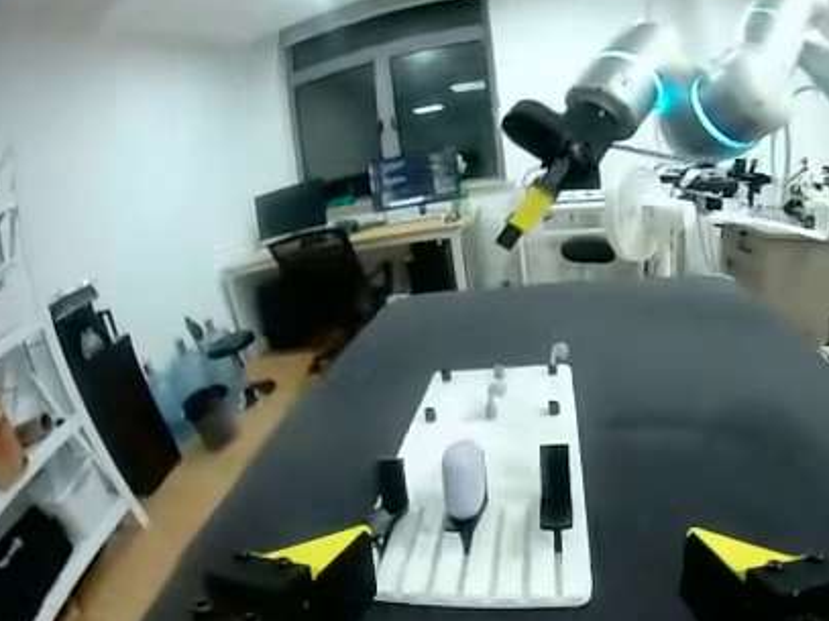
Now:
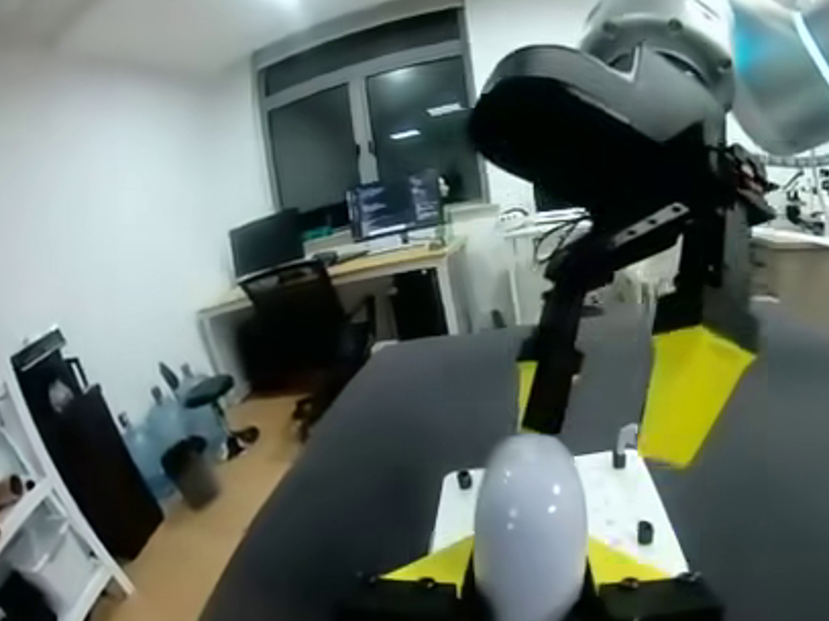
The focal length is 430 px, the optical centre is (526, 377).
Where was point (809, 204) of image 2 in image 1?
[812, 199]
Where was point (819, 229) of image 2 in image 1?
[810, 222]
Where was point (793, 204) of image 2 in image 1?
[795, 198]
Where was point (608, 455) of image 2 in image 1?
[544, 366]
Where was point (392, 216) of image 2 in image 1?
[411, 189]
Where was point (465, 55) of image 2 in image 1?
[486, 39]
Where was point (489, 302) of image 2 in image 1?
[500, 272]
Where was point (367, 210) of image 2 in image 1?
[388, 183]
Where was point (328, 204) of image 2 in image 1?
[351, 175]
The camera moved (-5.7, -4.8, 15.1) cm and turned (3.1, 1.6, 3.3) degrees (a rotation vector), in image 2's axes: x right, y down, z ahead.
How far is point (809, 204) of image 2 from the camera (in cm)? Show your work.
Same point in image 1: (812, 199)
Lens distortion: too large to triangulate
Depth by eye ≈ 195.7 cm
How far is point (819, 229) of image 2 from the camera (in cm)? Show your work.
Same point in image 1: (810, 222)
Lens distortion: too large to triangulate
Depth by eye ≈ 138.4 cm
